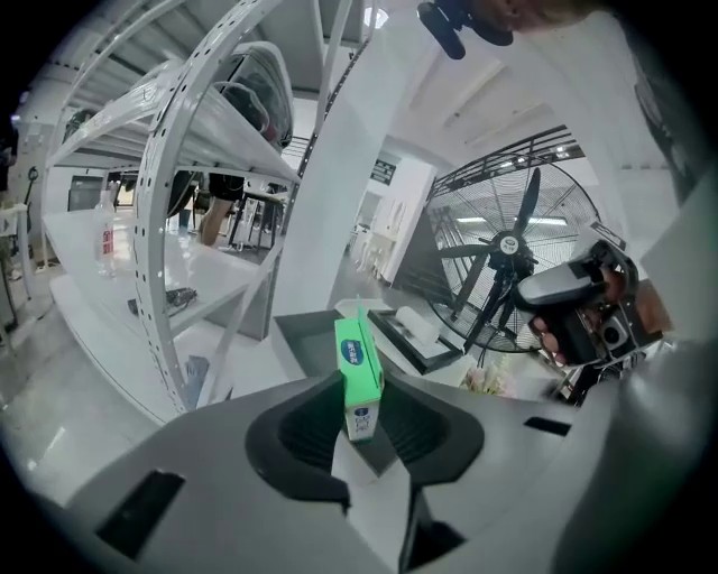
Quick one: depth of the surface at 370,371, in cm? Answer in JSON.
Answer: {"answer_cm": 9.9}
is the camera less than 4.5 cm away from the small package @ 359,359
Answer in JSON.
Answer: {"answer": false}
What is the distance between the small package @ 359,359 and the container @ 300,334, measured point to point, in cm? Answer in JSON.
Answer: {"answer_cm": 21.2}
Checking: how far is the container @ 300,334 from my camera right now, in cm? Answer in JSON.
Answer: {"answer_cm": 28.6}
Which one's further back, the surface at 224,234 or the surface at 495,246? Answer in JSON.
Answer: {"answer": "surface at 224,234"}
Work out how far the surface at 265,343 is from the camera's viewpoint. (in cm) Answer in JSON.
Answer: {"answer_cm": 26.1}
